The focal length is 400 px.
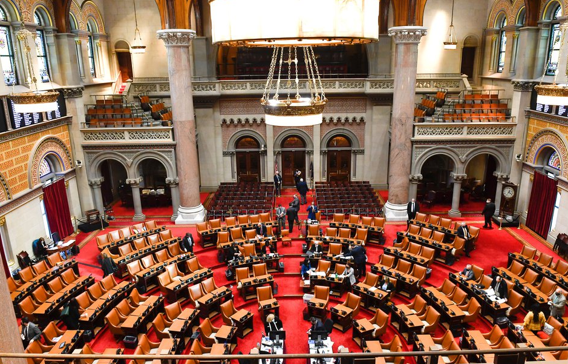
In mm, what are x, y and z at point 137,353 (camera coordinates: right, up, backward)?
(-3015, -3527, -8354)

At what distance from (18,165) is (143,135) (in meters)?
4.80

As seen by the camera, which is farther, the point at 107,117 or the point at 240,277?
the point at 107,117

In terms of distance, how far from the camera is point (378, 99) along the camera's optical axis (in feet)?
67.6

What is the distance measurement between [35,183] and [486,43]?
71.4ft

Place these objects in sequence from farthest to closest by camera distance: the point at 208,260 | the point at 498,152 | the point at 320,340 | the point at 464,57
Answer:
the point at 464,57 > the point at 498,152 > the point at 208,260 > the point at 320,340

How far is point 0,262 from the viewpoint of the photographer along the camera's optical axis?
5.12 meters

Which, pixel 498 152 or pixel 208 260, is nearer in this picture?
pixel 208 260

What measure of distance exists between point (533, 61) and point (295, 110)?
13.9 metres

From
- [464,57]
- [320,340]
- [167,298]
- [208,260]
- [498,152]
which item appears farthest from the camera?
[464,57]

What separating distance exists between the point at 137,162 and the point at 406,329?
12893 mm

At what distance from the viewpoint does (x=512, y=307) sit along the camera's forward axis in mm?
10651

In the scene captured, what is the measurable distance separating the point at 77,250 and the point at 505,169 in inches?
700

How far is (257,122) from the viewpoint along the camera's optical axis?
2122 centimetres

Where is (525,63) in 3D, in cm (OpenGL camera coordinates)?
(971, 477, -1617)

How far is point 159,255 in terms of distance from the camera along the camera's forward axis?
13.5 meters

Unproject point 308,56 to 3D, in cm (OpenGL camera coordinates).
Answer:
(37, 189, -610)

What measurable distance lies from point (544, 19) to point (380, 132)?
8397mm

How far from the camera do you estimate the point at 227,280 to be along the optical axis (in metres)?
13.2

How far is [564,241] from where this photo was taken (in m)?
13.9

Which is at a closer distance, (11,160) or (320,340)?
(320,340)

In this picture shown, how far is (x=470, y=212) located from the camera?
18525 millimetres

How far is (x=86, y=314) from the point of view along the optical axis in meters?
10.5
